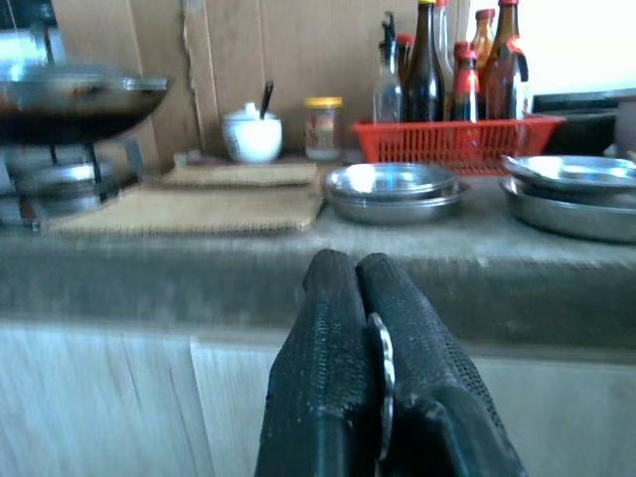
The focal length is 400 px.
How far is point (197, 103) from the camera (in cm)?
86.5
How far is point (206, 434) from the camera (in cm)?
42.7
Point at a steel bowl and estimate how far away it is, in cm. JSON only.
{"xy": [390, 181], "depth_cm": 47.7}
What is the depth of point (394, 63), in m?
0.61
